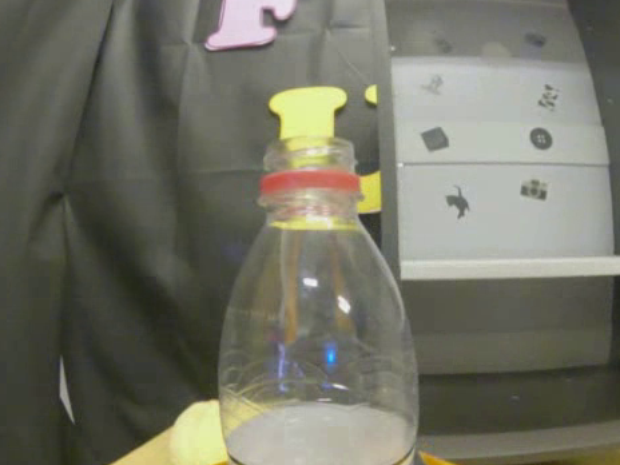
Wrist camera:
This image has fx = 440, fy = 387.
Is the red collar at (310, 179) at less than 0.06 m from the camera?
nope

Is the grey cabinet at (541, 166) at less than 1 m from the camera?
yep

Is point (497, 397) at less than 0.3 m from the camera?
nope

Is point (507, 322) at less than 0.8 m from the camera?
yep

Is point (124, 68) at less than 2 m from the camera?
yep

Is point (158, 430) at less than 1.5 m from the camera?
yep

